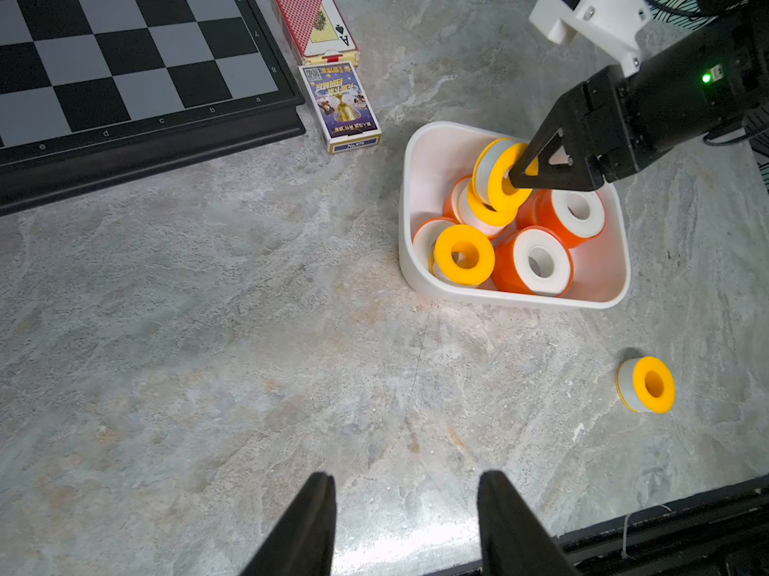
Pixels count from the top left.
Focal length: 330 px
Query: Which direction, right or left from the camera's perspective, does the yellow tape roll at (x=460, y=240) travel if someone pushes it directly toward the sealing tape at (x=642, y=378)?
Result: right
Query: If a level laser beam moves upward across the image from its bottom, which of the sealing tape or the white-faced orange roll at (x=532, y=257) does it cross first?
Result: the sealing tape
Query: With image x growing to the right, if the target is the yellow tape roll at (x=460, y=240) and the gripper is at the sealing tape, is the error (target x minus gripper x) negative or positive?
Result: negative
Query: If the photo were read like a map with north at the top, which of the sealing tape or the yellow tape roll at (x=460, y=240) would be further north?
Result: the yellow tape roll
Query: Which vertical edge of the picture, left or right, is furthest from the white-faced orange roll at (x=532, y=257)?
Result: left
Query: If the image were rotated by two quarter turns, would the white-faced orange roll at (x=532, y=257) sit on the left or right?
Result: left
